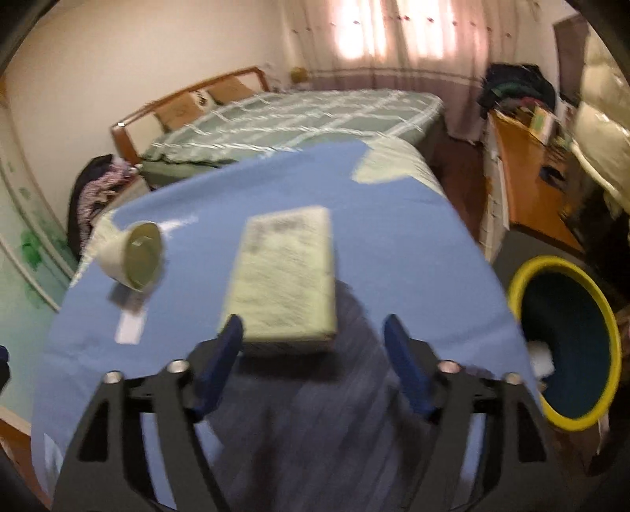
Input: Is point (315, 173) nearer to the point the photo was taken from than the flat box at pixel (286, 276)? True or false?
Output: False
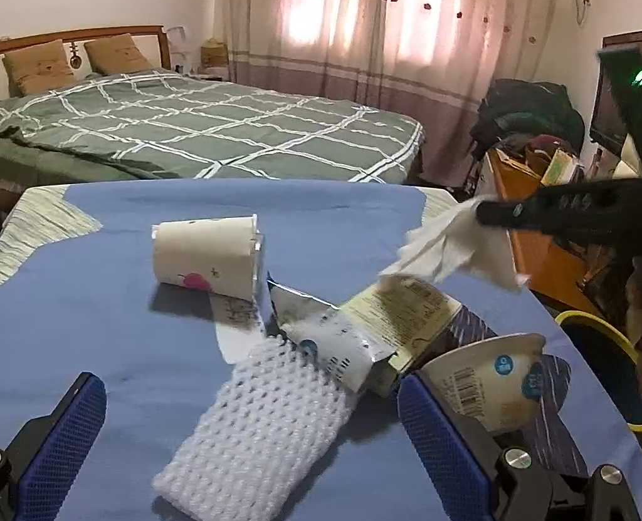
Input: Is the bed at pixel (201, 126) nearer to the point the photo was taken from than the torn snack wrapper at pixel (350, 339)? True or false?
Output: False
